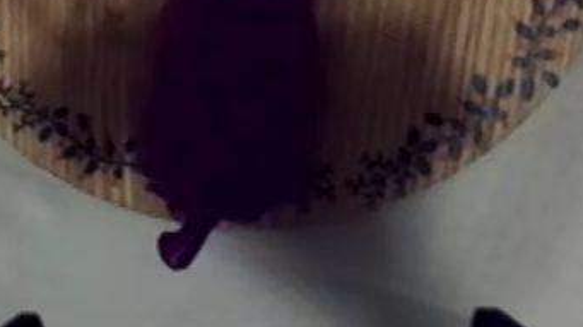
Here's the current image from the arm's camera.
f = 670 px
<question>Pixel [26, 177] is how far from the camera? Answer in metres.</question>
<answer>Its depth is about 0.283 metres.</answer>
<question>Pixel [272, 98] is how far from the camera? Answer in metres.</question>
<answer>Its depth is about 0.216 metres.</answer>
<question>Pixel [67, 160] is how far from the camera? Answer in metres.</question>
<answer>Its depth is about 0.268 metres.</answer>
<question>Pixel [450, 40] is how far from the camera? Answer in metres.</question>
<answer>Its depth is about 0.240 metres.</answer>
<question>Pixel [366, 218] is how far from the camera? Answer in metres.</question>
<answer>Its depth is about 0.273 metres.</answer>
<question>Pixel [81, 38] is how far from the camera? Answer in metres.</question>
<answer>Its depth is about 0.258 metres.</answer>
